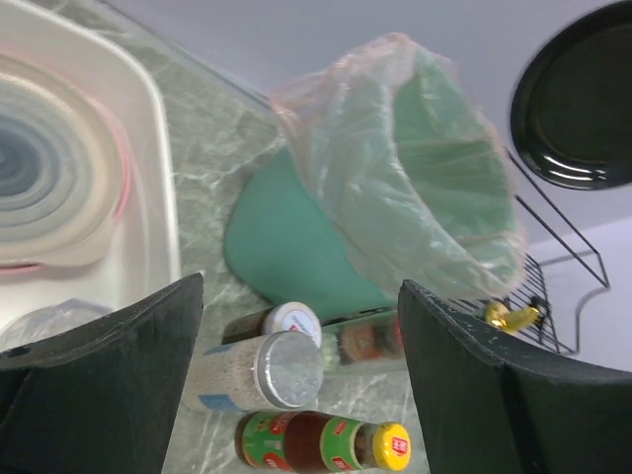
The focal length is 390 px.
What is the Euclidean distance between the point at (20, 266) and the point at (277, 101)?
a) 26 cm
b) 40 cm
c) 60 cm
a) 26 cm
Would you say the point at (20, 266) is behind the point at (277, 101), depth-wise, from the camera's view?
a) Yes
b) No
b) No
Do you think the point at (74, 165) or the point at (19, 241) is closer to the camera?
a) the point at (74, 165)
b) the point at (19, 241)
b) the point at (19, 241)
